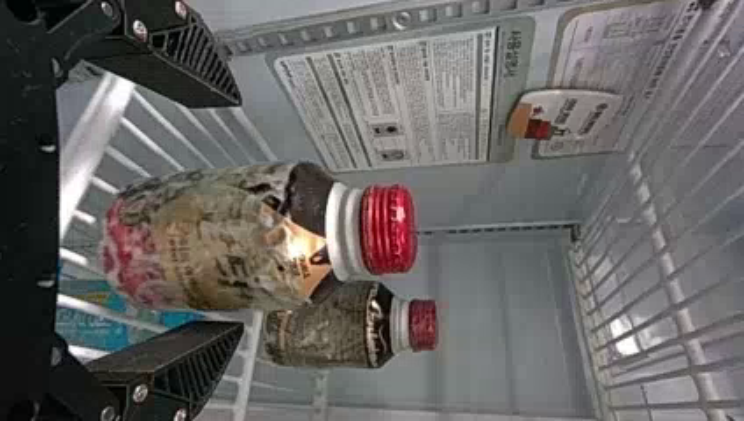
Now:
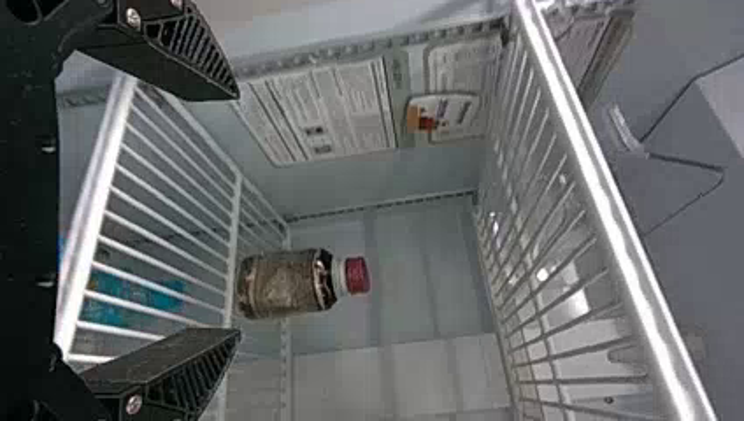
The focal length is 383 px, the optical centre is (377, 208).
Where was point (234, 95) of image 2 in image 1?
moved
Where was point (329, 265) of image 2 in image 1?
[387, 308]
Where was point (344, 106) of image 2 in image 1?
[430, 97]
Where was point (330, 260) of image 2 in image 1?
[390, 301]
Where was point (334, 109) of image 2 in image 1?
[415, 101]
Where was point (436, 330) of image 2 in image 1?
[512, 404]
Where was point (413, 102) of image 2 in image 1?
[526, 98]
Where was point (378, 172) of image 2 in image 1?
[456, 191]
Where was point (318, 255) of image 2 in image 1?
[375, 292]
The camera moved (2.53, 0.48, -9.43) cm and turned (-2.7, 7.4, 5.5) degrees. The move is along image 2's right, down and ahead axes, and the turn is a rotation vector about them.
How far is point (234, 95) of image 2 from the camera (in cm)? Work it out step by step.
In image 1: it moved, so can't triangulate
Estimated depth ~ 16.2 cm
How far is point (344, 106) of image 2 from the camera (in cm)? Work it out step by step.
In image 1: (430, 97)
Lens distortion: small
Without the rotation = (430, 97) rotated by (2.7, -7.4, -5.5) degrees = (369, 76)
Shift in y = 76 - 106 = -30 px
Pixels from centre = 76 - 208 = -132 px
Depth = (focal length * move down - pixels from centre * move ahead) / shift = (383 * 0.48 - (-132) * (-9.43)) / (-30) = (183.84 - 1244.76) / (-30) = -1060.92 / (-30) = 35.4 cm
